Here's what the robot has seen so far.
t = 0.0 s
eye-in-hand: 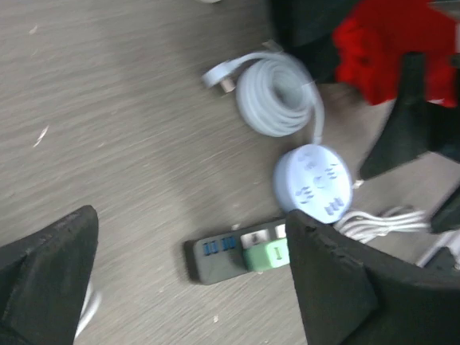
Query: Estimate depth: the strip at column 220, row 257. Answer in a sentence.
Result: Its depth is about 36.9 centimeters.
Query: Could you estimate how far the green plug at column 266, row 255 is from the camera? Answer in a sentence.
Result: Its depth is about 34.6 centimeters.
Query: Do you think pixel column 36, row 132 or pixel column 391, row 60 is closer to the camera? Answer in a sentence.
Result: Pretty sure it's pixel column 36, row 132.
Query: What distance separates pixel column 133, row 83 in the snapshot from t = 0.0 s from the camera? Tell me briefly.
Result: Close to 40.1 centimeters.
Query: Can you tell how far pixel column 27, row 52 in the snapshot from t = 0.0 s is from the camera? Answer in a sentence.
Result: I'd estimate 34.8 centimeters.
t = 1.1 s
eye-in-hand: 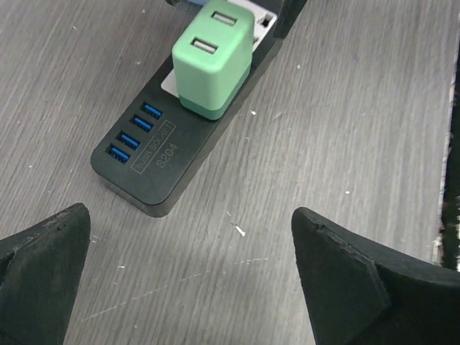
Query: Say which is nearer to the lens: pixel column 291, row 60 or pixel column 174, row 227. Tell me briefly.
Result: Going with pixel column 174, row 227.
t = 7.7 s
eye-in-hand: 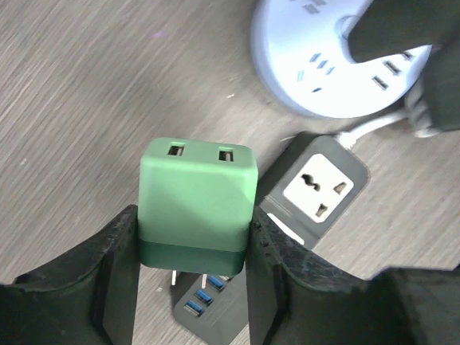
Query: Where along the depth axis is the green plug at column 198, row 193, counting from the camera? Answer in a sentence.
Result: That's 11.4 centimeters.
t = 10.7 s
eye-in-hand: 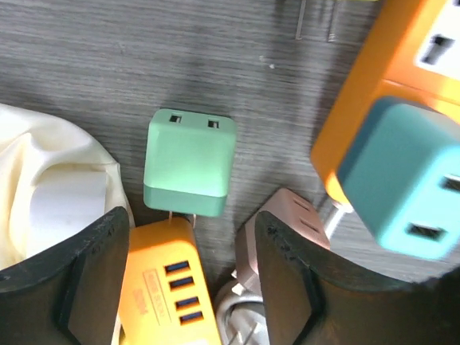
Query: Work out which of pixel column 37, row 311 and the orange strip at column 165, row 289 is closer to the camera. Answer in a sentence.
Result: Pixel column 37, row 311 is closer.
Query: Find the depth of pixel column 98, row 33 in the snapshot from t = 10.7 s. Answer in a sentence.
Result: It's roughly 15.3 centimeters from the lens.
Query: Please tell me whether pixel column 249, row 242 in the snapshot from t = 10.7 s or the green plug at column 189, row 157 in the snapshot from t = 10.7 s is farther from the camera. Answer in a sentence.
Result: Pixel column 249, row 242 in the snapshot from t = 10.7 s is more distant.
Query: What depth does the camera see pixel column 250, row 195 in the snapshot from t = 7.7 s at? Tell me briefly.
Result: Maybe 11.6 centimeters.
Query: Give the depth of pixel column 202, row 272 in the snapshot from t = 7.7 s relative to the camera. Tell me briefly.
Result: Somewhere near 12.6 centimeters.
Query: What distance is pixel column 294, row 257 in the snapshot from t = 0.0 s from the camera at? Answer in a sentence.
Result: It's 13.6 centimeters away.
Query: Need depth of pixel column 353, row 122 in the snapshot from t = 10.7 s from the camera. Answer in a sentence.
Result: It's 14.8 centimeters away.
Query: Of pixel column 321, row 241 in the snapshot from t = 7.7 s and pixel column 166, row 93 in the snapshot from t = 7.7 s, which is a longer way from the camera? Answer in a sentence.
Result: My answer is pixel column 321, row 241 in the snapshot from t = 7.7 s.
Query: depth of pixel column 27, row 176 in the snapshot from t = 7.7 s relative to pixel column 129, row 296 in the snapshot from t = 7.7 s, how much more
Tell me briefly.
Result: Roughly 10.7 centimeters.
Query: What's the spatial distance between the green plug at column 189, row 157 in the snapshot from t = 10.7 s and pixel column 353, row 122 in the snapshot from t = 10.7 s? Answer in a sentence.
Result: That's roughly 7.1 centimeters.
